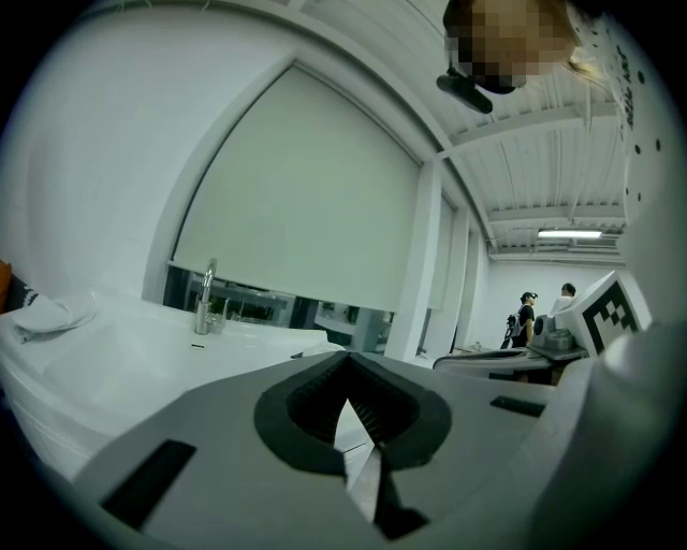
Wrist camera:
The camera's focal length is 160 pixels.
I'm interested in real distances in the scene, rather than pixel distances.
Measured point to point, point (352, 283) and point (419, 277) are 25 inches apart.
Measured point to point, point (446, 362) and point (484, 290) are 154 inches apart.
Measured point to point, point (303, 144) and point (347, 330) are 66 inches apart.
The picture puts point (484, 290) at a depth of 109 inches.
The distance between the lens and point (419, 277) is 51 inches.
Point (347, 330) is farther from the camera than point (303, 144) by 36 inches.
